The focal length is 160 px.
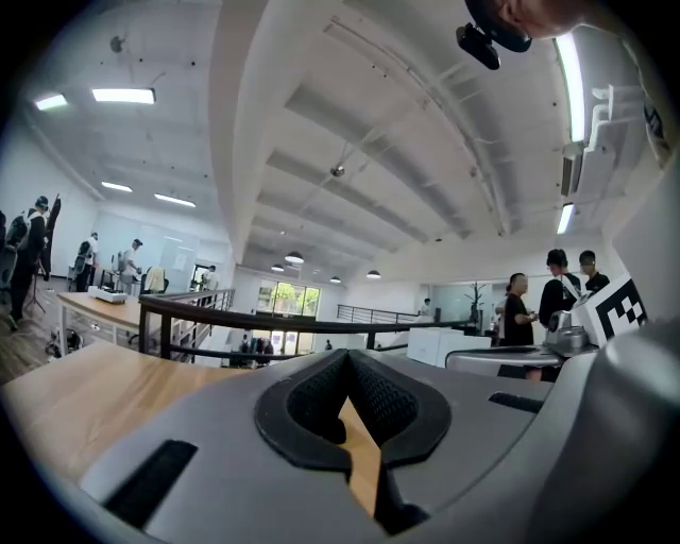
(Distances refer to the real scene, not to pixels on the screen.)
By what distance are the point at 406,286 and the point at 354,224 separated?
286.0 centimetres

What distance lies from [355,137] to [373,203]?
207.2 centimetres

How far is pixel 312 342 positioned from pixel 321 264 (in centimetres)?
363.0

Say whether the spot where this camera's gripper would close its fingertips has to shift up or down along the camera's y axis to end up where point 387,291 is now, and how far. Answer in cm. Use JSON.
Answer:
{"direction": "down", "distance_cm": 77.7}

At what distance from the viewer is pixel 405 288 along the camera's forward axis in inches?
219.69

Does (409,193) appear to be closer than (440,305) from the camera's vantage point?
Yes

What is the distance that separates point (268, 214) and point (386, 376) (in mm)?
5382

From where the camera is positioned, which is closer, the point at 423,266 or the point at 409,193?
the point at 409,193

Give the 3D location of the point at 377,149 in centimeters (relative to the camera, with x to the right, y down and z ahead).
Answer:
(55.4, -203.3, 230.8)

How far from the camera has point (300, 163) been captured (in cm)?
293.7

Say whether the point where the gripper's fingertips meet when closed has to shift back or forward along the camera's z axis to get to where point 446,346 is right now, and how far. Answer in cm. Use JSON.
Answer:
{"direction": "forward", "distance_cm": 86.0}

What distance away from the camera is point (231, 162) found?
1.07 metres

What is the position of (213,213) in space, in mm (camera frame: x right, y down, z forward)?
(-3847, -1668, 3791)

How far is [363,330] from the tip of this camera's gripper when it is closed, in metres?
1.21

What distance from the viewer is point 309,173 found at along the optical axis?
3171 mm

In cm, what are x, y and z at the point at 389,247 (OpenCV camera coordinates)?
(179.1, -92.1, 628.3)

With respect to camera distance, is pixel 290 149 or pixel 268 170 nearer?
pixel 290 149

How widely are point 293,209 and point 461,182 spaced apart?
4.21 meters

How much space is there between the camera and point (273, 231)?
5.24 meters

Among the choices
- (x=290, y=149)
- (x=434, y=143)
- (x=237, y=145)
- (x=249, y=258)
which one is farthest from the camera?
(x=249, y=258)

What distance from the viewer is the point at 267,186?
3.59 meters

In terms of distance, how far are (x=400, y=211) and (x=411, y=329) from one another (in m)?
3.77

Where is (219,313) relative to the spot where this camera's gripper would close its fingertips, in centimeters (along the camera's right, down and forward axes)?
(-66.4, 17.8, 59.4)

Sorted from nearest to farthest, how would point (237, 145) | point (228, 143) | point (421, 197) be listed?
1. point (228, 143)
2. point (237, 145)
3. point (421, 197)

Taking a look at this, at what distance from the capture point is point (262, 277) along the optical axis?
599.2 cm

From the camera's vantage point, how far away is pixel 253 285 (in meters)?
5.79

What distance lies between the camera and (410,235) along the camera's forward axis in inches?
195.82
